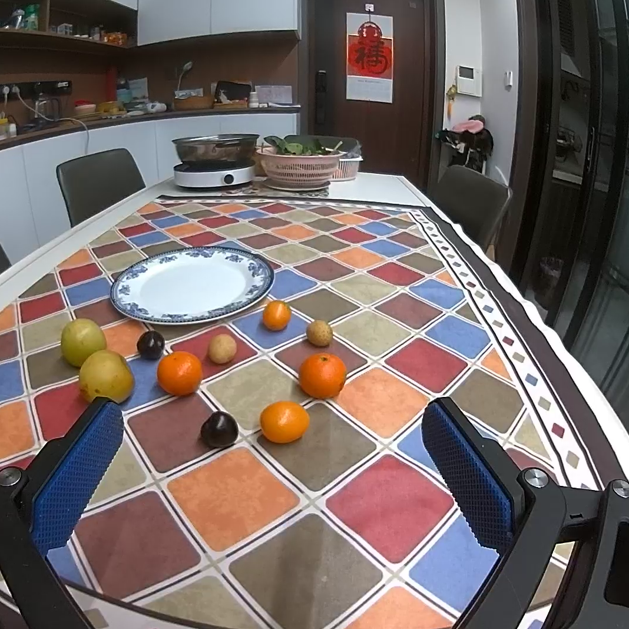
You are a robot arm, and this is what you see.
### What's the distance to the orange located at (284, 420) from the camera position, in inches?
9.7

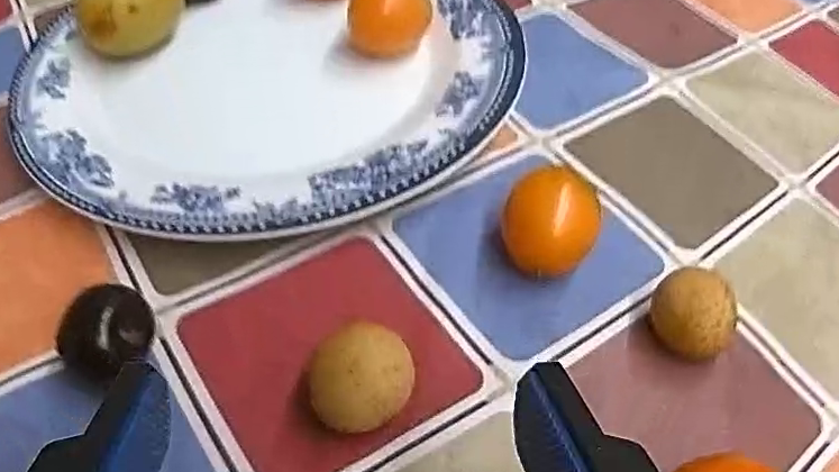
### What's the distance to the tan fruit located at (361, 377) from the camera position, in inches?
6.5

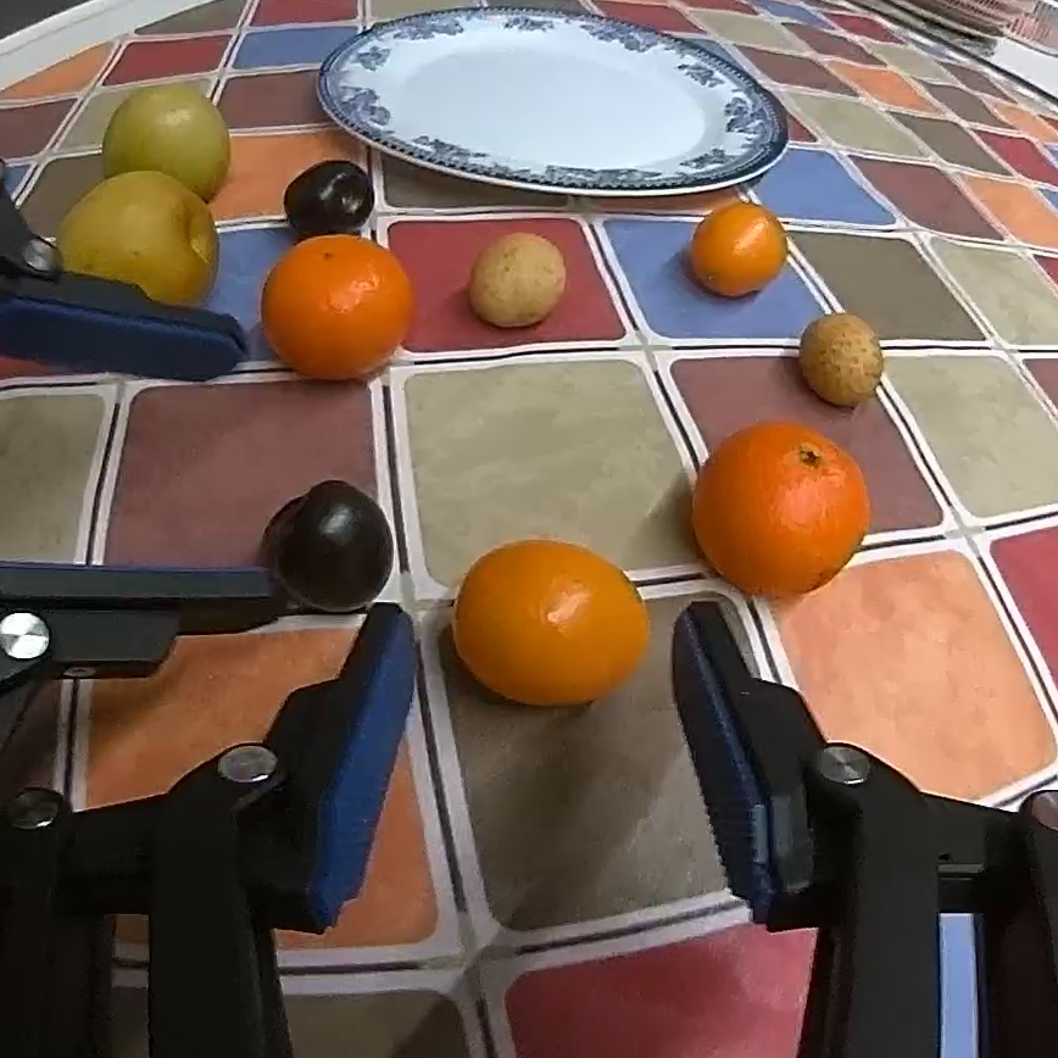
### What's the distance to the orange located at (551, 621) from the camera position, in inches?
5.1

